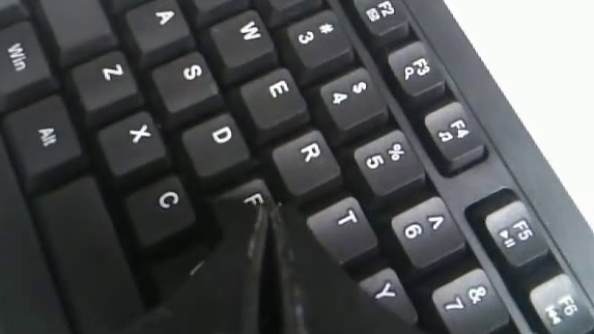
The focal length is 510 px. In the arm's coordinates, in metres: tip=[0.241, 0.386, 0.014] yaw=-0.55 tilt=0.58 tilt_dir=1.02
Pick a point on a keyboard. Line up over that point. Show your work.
Keyboard: pixel (242, 55)
Spot straight below the gripper: (267, 269)
Offset right in the picture ~ -0.007 m
Offset up in the picture ~ 0.056 m
Picture right, in the arm's axes = (cos(yaw), sin(yaw)) = (cos(-0.55), sin(-0.55)) = (0.853, -0.523)
Picture up, in the arm's axes = (-sin(yaw), cos(yaw)) = (0.523, 0.853)
Move = offset right * picture right + offset up * picture up = -0.007 * (0.853, -0.523) + 0.056 * (0.523, 0.853) = (0.023, 0.051) m
New position = tip + move = (0.241, 0.386) + (0.023, 0.051) = (0.264, 0.437) m
Distance to move = sqrt(0.023**2 + 0.051**2) = 0.056 m
Lined up before the move (within 0.02 m)? 0.056 >= 0.02, so no
